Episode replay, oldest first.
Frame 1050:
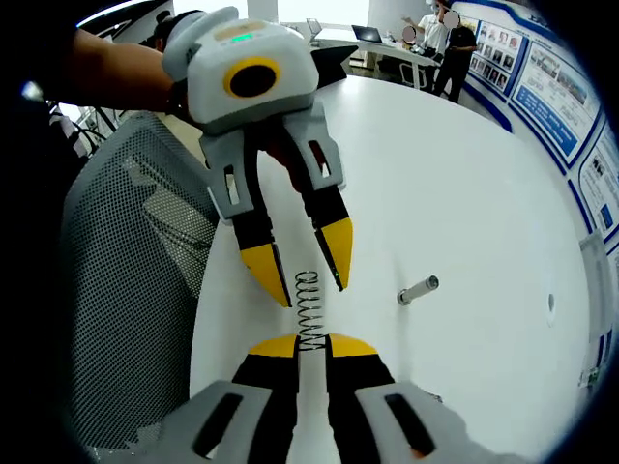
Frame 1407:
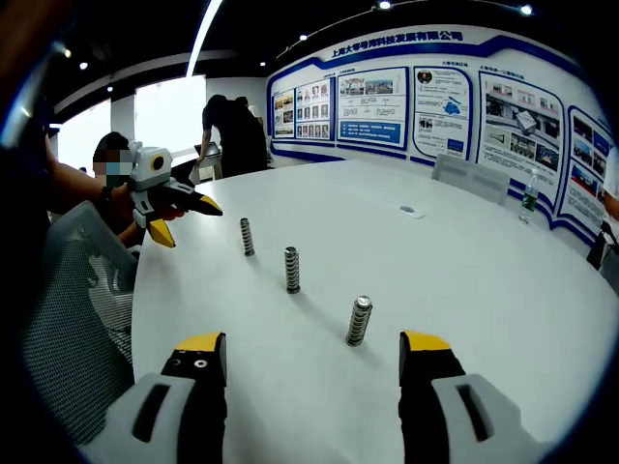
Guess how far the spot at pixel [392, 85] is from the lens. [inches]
67.8 in.
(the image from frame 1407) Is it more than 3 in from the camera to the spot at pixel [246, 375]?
Yes.
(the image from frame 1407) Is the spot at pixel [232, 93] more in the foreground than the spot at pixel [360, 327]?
No.
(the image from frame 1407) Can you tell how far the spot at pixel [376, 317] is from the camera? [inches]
7.9 in.
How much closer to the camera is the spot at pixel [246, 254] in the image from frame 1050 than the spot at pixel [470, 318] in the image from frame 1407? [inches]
2.3 in.
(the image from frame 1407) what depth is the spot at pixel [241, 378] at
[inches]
5.4 in.
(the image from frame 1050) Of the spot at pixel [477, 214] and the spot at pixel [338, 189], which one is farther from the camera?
The spot at pixel [477, 214].
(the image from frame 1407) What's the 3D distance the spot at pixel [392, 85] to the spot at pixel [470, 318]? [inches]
98.8 in.
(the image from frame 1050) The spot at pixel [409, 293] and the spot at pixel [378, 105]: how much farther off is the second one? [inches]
8.3 in.
